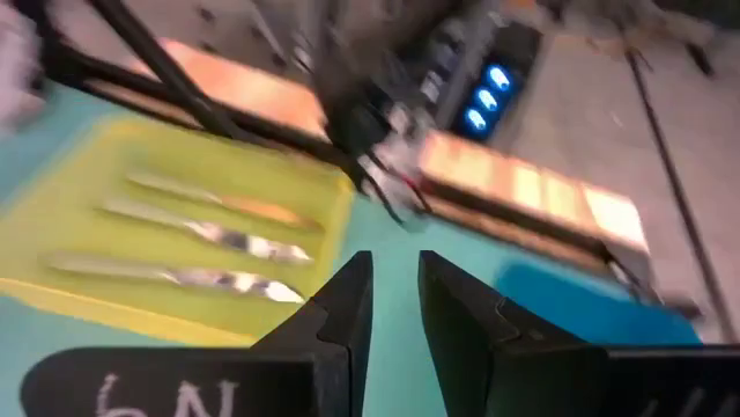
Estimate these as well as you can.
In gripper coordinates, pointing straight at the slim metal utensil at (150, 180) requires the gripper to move down.
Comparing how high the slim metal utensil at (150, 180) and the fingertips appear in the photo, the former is higher.
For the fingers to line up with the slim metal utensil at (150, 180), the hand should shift 23.8 cm to the left.
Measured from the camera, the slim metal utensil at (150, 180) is 39.3 cm away.
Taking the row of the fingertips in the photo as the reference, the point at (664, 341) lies below it.
